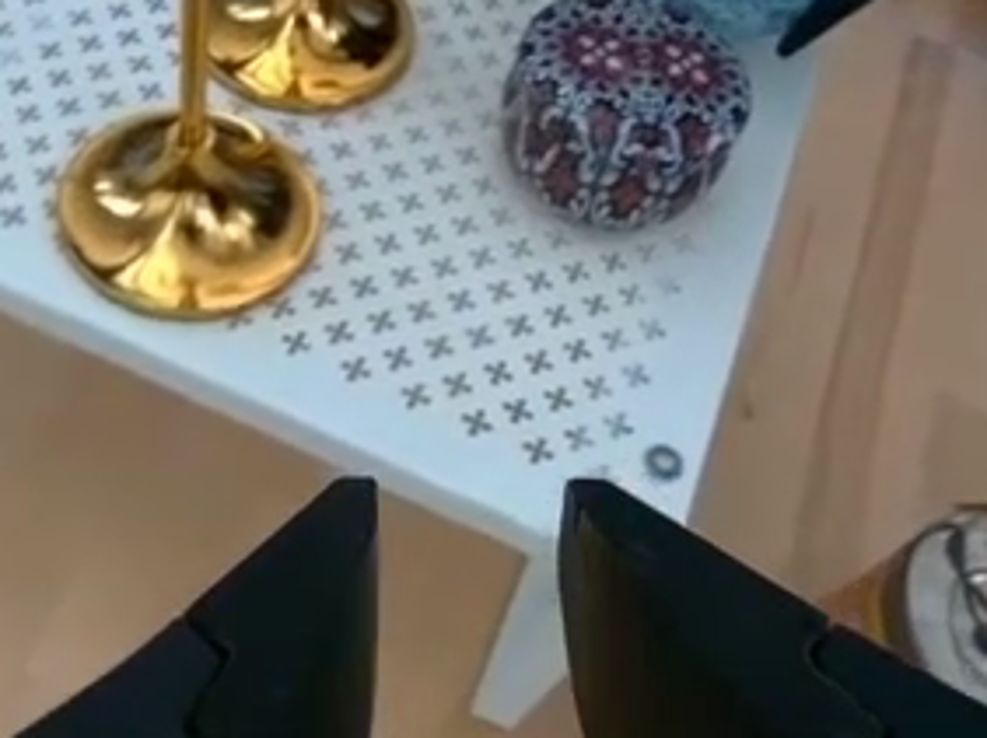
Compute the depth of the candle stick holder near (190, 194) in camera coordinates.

About 0.282 m

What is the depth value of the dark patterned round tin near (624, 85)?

About 0.286 m

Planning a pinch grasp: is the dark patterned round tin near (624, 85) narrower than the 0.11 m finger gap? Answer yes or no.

Yes

